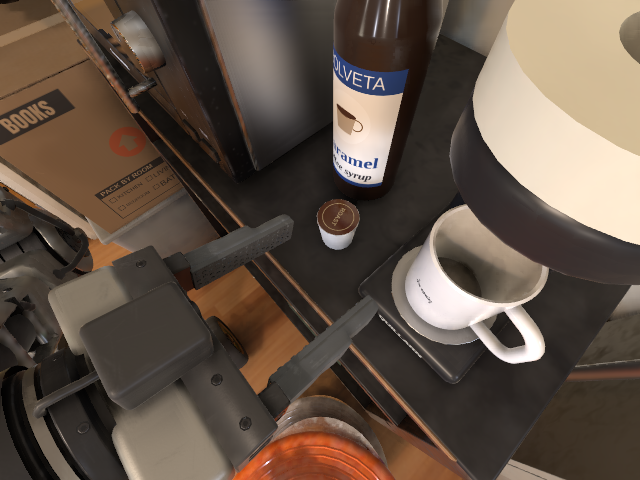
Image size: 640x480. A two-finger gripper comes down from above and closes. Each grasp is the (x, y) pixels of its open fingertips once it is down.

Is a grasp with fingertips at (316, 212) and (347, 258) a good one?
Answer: Yes

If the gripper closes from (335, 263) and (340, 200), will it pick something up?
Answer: No

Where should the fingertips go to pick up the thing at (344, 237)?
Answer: [[308, 230], [367, 232]]

